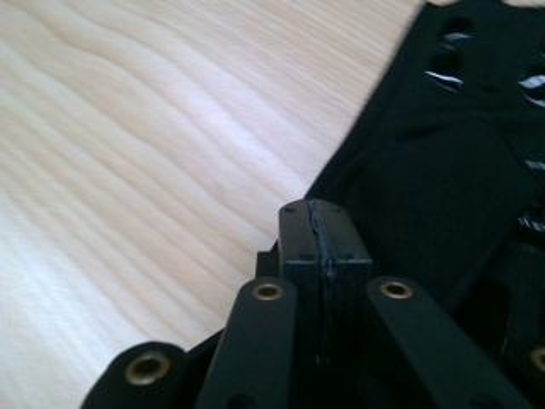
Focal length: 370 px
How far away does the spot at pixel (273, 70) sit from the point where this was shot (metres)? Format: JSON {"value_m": 0.144}
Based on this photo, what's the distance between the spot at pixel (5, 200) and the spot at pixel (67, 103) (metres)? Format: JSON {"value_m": 0.042}
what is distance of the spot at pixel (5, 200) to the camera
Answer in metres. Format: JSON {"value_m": 0.127}
